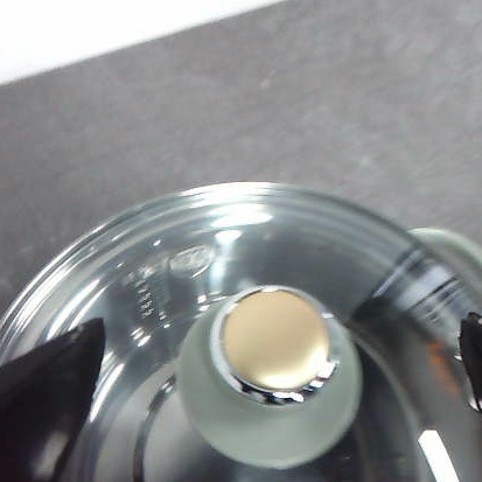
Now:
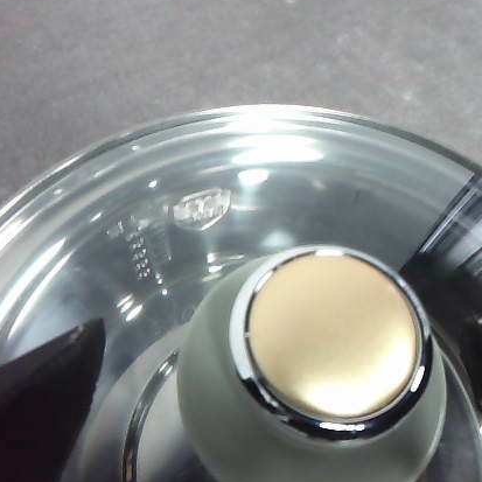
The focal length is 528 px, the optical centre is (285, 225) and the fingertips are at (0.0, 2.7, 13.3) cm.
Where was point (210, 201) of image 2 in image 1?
[199, 255]
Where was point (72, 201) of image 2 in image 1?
[99, 257]
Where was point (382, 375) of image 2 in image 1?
[307, 365]
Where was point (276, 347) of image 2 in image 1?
[240, 350]
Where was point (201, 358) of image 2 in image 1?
[193, 362]
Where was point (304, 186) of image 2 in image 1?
[268, 242]
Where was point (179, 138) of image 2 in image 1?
[173, 209]
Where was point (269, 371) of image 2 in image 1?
[236, 365]
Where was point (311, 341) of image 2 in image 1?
[263, 346]
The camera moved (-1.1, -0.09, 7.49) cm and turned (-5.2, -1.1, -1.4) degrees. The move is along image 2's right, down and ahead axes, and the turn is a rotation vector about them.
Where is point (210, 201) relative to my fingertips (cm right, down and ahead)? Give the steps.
In image 1: (199, 255)
Lens distortion: small
Corrected for the turn = (199, 255) rotated by (5.2, 1.1, 1.4) degrees = (209, 205)
Parallax in y = 205 - 201 = 4 px, too small to triangulate
Depth by eye ≈ 22.4 cm
Right of the camera = (x - centre x) · depth / focal length = (210 - 285) · 22.4 / 528 = -3.2 cm
Down from the camera = (y - centre y) · depth / focal length = (201 - 225) · 22.4 / 528 = -1.0 cm
Offset = (right, down, depth) - fingertips = (-3.2, -1.0, 22.4) - (0.0, 2.7, 13.3) = (-3.2, -3.7, 9.1) cm
Between the fingers? no
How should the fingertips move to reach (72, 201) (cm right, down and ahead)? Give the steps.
In image 1: (99, 257)
Lens distortion: small
Corrected for the turn = (99, 257) rotated by (5.2, 1.1, 1.4) degrees = (110, 205)
Parallax in x = 110 - 72 = 38 px
Pixels from centre = 110 - 285 = -175 px
Depth = (focal length · move right - pixels from centre · move ahead) / parallax = (528 · (-1.1) - (-175) · 7.49) / 38 = (-580.8 - (-1310.75)) / 38 = 729.95 / 38 = 19.2 cm
Right of the camera = (x - centre x) · depth / focal length = (72 - 285) · 19.2 / 528 = -7.7 cm
Down from the camera = (y - centre y) · depth / focal length = (201 - 225) · 19.2 / 528 = -0.9 cm
Offset = (right, down, depth) - fingertips = (-7.7, -0.9, 19.2) - (0.0, 2.7, 13.3) = (-7.7, -3.6, 5.9) cm
Between the fingers? no
